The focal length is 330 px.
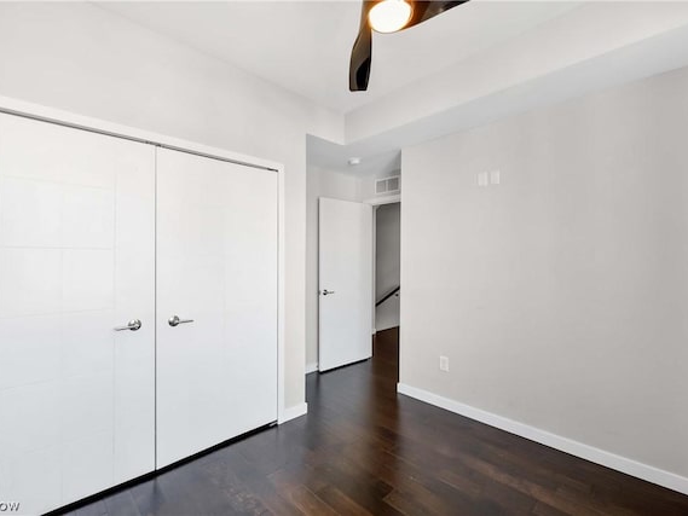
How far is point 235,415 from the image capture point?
239cm

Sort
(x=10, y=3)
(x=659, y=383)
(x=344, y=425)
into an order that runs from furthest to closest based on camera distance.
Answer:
1. (x=344, y=425)
2. (x=659, y=383)
3. (x=10, y=3)

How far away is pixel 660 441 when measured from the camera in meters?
2.00

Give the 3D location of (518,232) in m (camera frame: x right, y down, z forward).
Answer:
(1.32, -0.19, 2.57)

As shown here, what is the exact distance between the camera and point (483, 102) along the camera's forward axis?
2341mm

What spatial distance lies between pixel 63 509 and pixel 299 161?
2648 mm

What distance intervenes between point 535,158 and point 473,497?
2250 millimetres

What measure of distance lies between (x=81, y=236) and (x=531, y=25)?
2.82 m

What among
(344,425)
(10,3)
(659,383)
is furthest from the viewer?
(344,425)

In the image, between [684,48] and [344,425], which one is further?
[344,425]

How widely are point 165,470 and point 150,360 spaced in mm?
698

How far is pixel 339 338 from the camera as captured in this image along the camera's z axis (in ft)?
13.2

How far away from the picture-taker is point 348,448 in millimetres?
2316

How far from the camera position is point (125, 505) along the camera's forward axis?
1745 millimetres

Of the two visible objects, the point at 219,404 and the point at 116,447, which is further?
the point at 219,404

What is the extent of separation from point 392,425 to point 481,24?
111 inches

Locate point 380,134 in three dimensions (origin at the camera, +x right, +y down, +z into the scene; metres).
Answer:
(0.31, -1.08, 2.93)

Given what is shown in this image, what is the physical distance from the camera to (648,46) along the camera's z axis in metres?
1.75

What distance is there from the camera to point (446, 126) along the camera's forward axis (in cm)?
277

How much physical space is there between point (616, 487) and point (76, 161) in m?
3.51

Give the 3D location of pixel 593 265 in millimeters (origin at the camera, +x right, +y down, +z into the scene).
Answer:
(1627, 48, 2232)

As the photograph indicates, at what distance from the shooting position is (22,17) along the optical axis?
5.15ft

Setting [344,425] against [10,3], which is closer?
[10,3]
